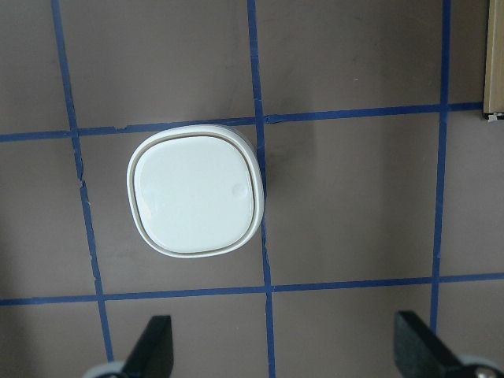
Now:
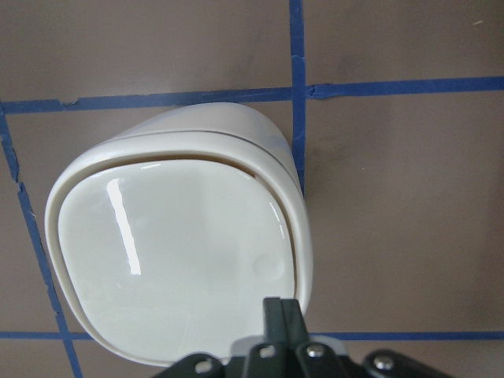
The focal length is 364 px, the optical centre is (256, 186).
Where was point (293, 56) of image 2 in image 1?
[255, 99]
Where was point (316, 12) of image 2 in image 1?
[266, 75]
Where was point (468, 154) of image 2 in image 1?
[362, 154]
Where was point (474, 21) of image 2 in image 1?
[353, 78]
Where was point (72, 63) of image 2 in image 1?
[125, 105]
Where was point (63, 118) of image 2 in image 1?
[116, 138]
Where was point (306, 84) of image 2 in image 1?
[263, 115]
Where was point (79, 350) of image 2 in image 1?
[109, 309]
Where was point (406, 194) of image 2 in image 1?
[329, 180]
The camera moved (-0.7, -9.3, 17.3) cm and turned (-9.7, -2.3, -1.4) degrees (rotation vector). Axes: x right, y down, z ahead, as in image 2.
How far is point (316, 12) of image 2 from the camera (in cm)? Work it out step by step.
In image 1: (266, 75)
Lens distortion: small
Without the rotation = (266, 75) rotated by (9.7, 2.3, 1.4) degrees = (286, 3)
Disparity in x = 286 - 316 = -30 px
Pixels from centre = 286 - 256 = 30 px
Depth = (focal length * move right - pixels from centre * move ahead) / disparity = (364 * (-0.7) - 30 * 17.3) / (-30) = (-254.8 - 519) / (-30) = -773.8 / (-30) = 25.8 cm
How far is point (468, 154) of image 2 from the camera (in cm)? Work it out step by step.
In image 1: (362, 154)
Lens distortion: small
Without the rotation = (362, 154) rotated by (9.7, 2.3, 1.4) degrees = (383, 92)
Disparity in x = 383 - 468 = -85 px
Pixels from centre = 383 - 256 = 127 px
Depth = (focal length * move right - pixels from centre * move ahead) / disparity = (364 * (-0.7) - 127 * 17.3) / (-85) = (-254.8 - 2197.1) / (-85) = -2451.9 / (-85) = 28.8 cm
